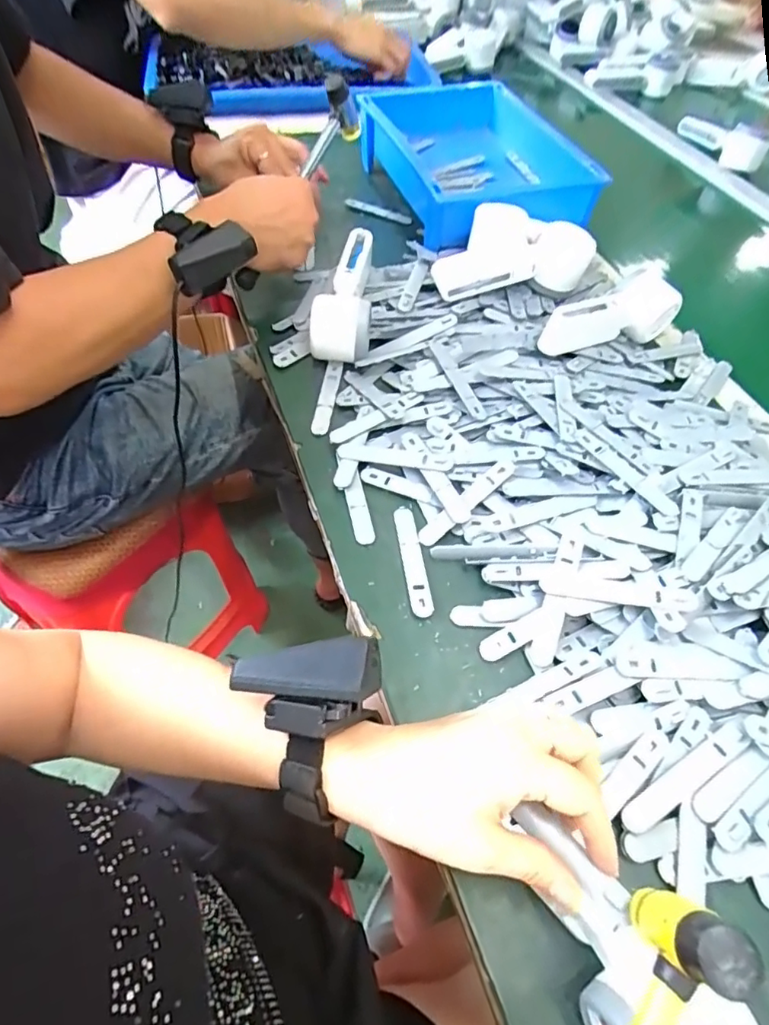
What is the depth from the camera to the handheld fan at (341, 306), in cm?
54.6
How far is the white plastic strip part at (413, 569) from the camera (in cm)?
40.5
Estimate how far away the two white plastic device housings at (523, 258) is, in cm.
58.0
